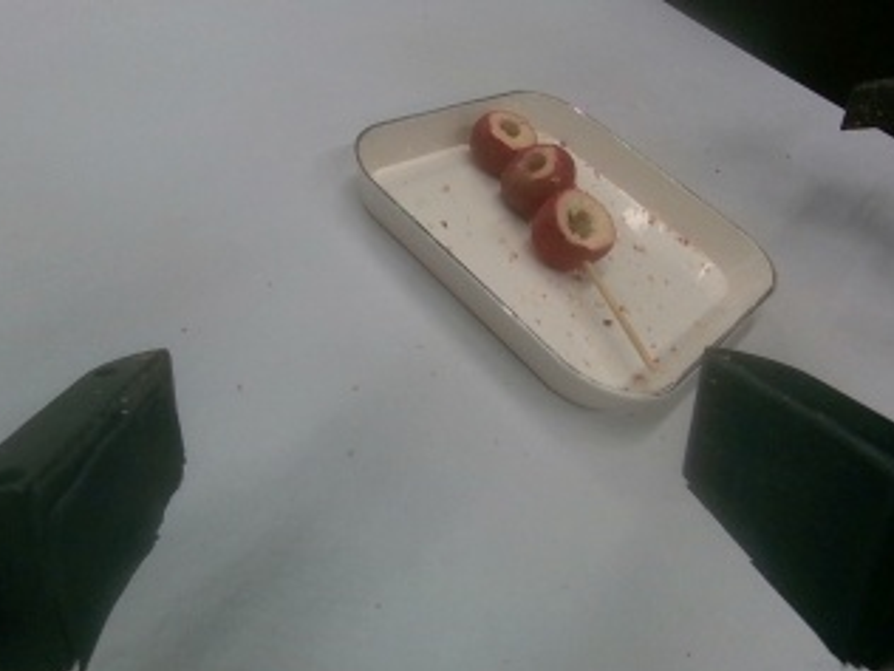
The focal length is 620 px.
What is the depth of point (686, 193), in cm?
28.7
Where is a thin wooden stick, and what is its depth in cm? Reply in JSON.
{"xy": [601, 284], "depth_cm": 24.1}
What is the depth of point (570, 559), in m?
0.17
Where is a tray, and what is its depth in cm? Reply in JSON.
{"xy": [683, 270], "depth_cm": 27.3}
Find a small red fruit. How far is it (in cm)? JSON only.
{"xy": [504, 134], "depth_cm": 26.9}
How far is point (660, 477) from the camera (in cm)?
19.8
